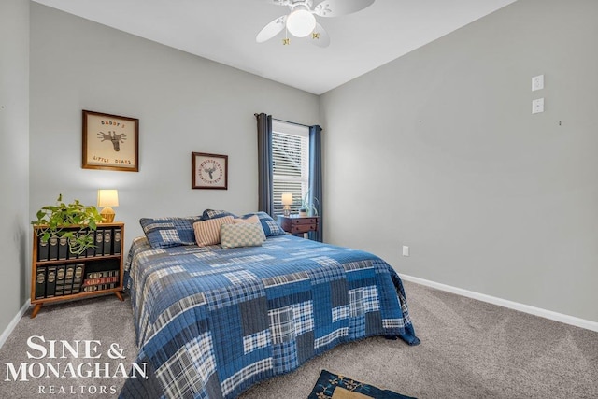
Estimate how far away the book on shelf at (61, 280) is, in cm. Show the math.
Edges: (61, 265), (59, 295)
Real size ≈ 27.1 cm
Size in the image = √((61 - 59)² + (295 - 265)²) = 30 px
Focal length ≈ 270 px
Distance from the camera = focal length · real size / size in the image = 270 · 27.1 / 30 = 243.9 cm
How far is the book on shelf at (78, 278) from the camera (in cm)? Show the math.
Edges: (80, 263), (76, 293)
Real size ≈ 27.8 cm
Size in the image = √((80 - 76)² + (293 - 263)²) = 30 px
Distance from the camera = focal length · real size / size in the image = 270 · 27.8 / 30 = 250.2 cm
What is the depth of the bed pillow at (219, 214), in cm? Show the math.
Edges: (201, 218), (237, 215)
Real size ≈ 40.8 cm
Size in the image = √((237 - 201)² + (218 - 215)²) = 36 px
Distance from the camera = focal length · real size / size in the image = 270 · 40.8 / 36 = 306.0 cm
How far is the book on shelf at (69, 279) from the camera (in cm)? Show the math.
Edges: (70, 264), (67, 294)
Real size ≈ 27.1 cm
Size in the image = √((70 - 67)² + (294 - 264)²) = 30 px
Distance from the camera = focal length · real size / size in the image = 270 · 27.1 / 30 = 243.9 cm
